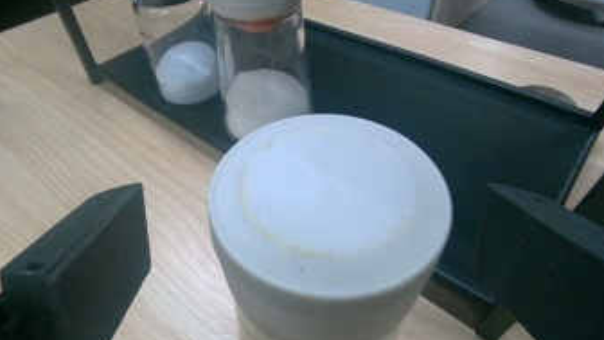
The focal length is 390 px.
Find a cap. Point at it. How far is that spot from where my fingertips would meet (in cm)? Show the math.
Where the fingertips would meet: at (309, 199), depth ≈ 11.2 cm
Cap: at (329, 207), depth ≈ 9.9 cm
Forward = object depth − fingertip depth = 9.9 − 11.2 = -1.3 cm
Right of the fingertips ≈ 0.4 cm
Down from the fingertips ≈ 0.1 cm
Straight-line distance = √(forward² + right² + down²) = √((-1.3)² + 0.4² + 0.1²) = 1.4 cm
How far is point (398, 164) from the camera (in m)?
0.11
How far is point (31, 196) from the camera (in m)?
0.30
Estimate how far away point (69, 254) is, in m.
0.07
